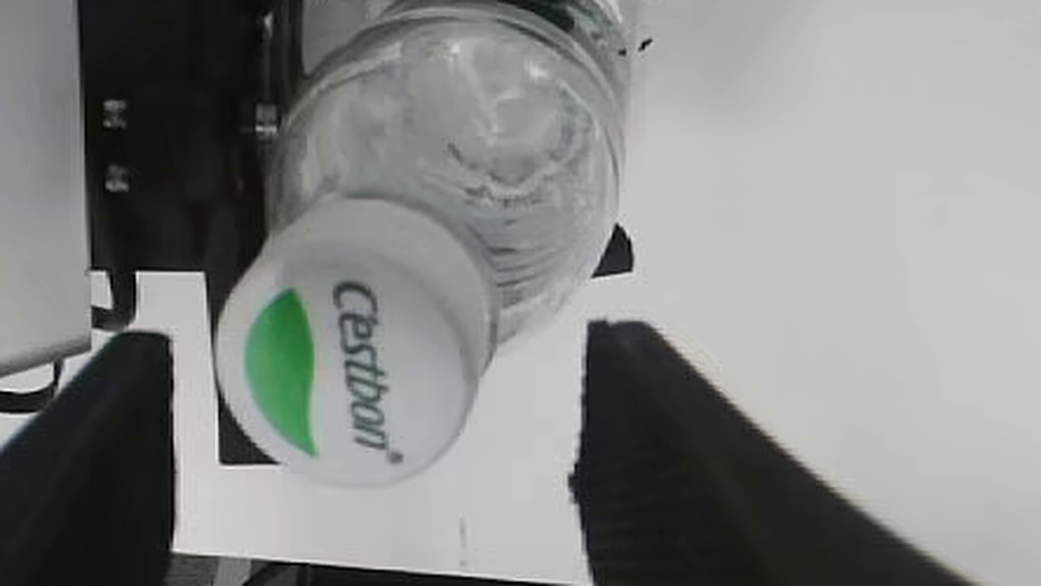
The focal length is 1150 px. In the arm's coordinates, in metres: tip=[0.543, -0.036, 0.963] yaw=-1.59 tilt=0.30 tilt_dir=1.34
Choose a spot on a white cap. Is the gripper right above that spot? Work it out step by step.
White cap: at (355, 329)
Going straight down, the gripper lands at: (401, 365)
Offset right in the picture ≈ -0.005 m
Offset up in the picture ≈ 0.004 m
Picture right, in the arm's axes = (cos(yaw), sin(yaw)) = (cos(-1.59), sin(-1.59)) = (-0.019, -1.000)
Picture up, in the arm's axes = (-sin(yaw), cos(yaw)) = (1.000, -0.019)
Move = offset right · picture right + offset up · picture up = -0.005 · (-0.019, -1.000) + 0.004 · (1.000, -0.019) = (0.004, 0.005) m
Target = tip + move = (0.543, -0.036) + (0.004, 0.005) = (0.547, -0.031) m
Length of the move = √(0.004² + 0.005²) = 0.006 m
Lined up (within 0.02 m)? 0.006 < 0.02, so yes
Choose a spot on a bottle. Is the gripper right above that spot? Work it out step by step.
Bottle: at (448, 153)
Going straight down, the gripper lands at: (401, 365)
Offset right in the picture ≈ -0.007 m (measured in the arm's xy plane; from this camera angle, the point appears right of the landing spot)
Offset up in the picture ≈ 0.004 m
Picture right, in the arm's axes = (cos(yaw), sin(yaw)) = (cos(-1.59), sin(-1.59)) = (-0.019, -1.000)
Picture up, in the arm's axes = (-sin(yaw), cos(yaw)) = (1.000, -0.019)
Move = offset right · picture right + offset up · picture up = -0.007 · (-0.019, -1.000) + 0.004 · (1.000, -0.019) = (0.004, 0.007) m
Target = tip + move = (0.543, -0.036) + (0.004, 0.007) = (0.547, -0.029) m
Length of the move = √(0.004² + 0.007²) = 0.008 m
Lined up (within 0.02 m)? 0.008 < 0.02, so yes
